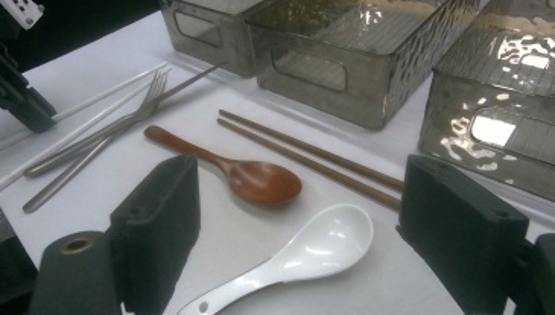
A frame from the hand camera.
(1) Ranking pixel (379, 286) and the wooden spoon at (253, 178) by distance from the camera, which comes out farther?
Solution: The wooden spoon at (253, 178).
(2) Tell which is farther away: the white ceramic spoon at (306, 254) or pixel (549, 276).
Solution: The white ceramic spoon at (306, 254).
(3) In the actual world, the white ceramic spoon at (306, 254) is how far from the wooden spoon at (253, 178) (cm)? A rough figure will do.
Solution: 7 cm.
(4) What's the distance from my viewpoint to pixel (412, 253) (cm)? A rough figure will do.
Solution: 22 cm.
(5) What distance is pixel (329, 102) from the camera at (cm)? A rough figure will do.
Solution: 31 cm.
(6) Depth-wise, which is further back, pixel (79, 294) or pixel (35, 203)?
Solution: Pixel (35, 203).
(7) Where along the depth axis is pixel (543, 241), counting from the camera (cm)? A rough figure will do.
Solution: 6 cm.
